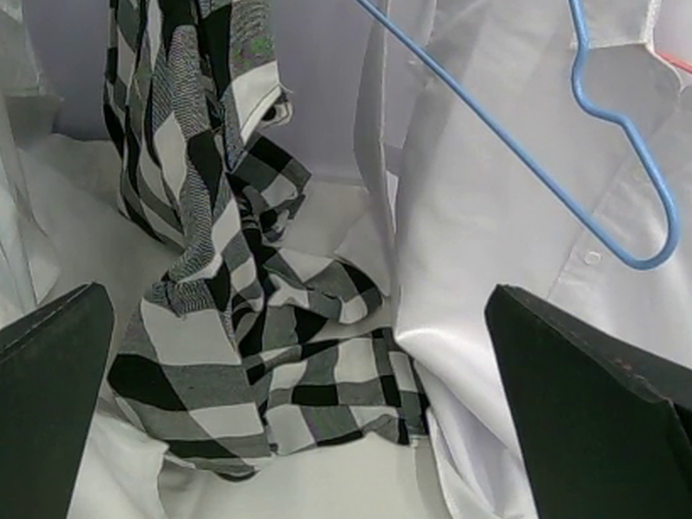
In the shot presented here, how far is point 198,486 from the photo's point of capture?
48.8cm

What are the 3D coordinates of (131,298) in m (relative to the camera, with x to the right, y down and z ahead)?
(-0.167, 0.030, 0.507)

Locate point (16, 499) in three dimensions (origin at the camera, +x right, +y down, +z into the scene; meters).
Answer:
(-0.052, 0.038, 0.102)

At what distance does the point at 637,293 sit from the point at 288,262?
0.916 feet

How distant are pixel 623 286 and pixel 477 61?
7.37 inches

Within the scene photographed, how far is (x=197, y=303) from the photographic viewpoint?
0.839ft

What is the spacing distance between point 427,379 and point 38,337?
464mm

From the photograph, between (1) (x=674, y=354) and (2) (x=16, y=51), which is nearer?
(1) (x=674, y=354)

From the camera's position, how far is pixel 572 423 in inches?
4.38

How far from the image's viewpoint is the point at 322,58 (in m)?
0.653

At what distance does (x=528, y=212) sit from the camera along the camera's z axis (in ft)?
1.573

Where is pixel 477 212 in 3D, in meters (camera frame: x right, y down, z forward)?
(0.096, -0.035, 0.486)

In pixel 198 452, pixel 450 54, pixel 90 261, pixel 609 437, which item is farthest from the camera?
pixel 90 261

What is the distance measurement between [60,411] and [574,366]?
9.0 cm

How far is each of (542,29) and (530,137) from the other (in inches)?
2.83

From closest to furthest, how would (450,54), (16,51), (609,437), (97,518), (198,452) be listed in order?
(609,437) < (97,518) < (198,452) < (450,54) < (16,51)

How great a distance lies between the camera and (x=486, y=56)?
0.435m

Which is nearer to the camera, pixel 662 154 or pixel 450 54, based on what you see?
pixel 662 154

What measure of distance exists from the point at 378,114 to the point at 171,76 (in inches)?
11.88

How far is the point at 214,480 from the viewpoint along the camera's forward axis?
0.492m

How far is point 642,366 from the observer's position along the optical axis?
0.101m

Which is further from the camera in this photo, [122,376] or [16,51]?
[16,51]

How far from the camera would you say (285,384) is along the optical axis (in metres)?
0.534
